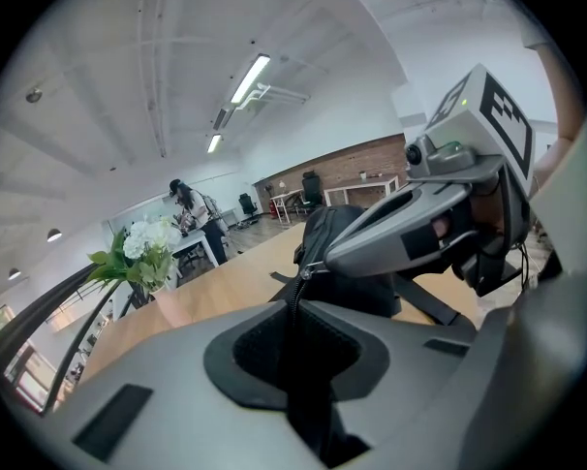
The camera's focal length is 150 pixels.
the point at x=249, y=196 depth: 525 centimetres.
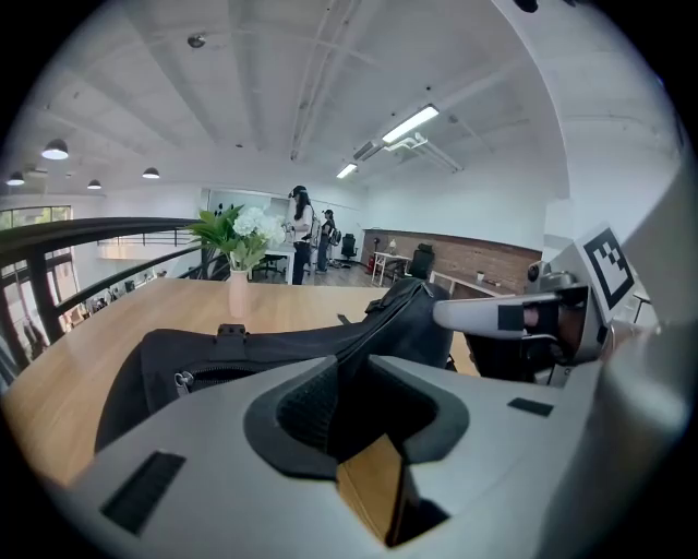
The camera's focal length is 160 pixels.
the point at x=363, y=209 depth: 563 centimetres.
